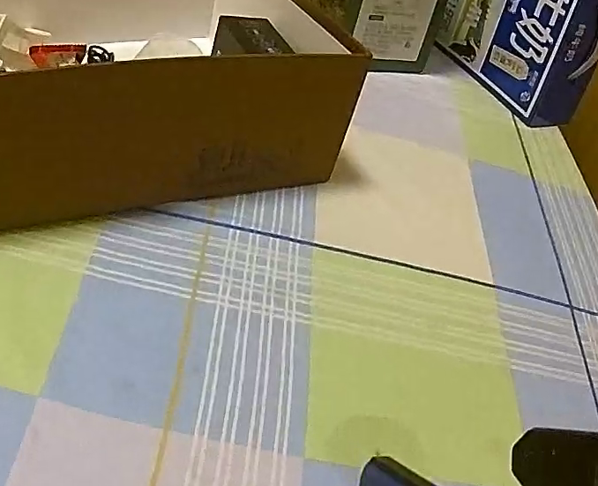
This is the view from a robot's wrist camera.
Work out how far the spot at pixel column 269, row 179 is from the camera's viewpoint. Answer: About 49.7 centimetres
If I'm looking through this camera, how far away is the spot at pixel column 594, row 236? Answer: About 59.9 centimetres
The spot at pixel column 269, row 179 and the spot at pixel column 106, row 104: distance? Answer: About 15.5 centimetres
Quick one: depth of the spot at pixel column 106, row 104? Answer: About 37.6 centimetres
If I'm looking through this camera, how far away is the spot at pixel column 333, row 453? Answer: About 35.1 centimetres
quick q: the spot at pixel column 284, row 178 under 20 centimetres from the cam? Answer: No
